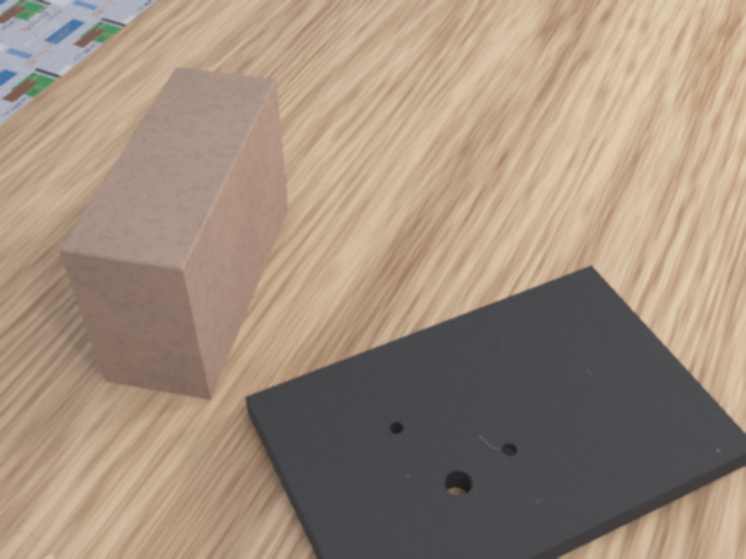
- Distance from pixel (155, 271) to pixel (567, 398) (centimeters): 17.6 cm
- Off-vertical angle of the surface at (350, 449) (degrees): 90°
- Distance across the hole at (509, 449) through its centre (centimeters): 0.6 cm
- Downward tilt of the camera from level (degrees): 46°
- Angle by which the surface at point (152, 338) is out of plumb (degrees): 0°
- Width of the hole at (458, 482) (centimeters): 1.1 cm
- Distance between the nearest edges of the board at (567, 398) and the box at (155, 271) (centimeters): 1.8 cm
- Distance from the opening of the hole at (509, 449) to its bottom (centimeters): 0.4 cm
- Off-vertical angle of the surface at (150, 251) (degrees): 90°
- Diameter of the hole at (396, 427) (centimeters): 0.6 cm
